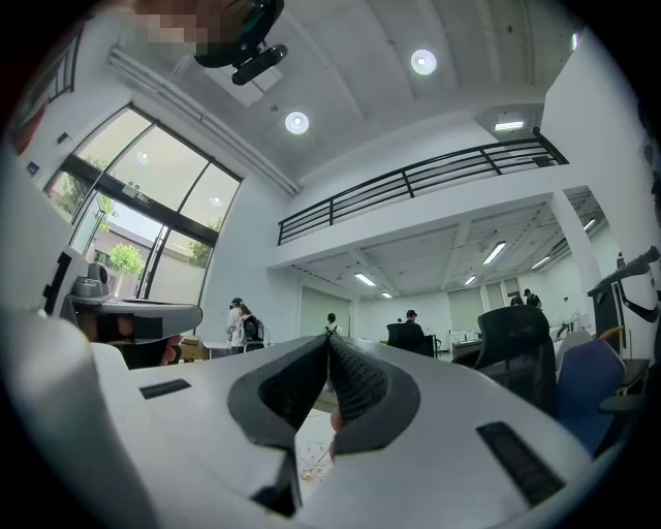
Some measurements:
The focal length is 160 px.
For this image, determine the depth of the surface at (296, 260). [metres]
2.981 metres or so.
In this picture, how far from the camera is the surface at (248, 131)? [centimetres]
That's 316.6 centimetres.
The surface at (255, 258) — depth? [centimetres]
The surface at (255, 258) sits about 311.0 centimetres away.
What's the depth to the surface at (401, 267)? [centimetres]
Depth: 379.4 centimetres.
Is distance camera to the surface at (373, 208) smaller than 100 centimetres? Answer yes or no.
No
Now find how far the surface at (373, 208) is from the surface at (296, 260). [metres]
approx 1.732 metres
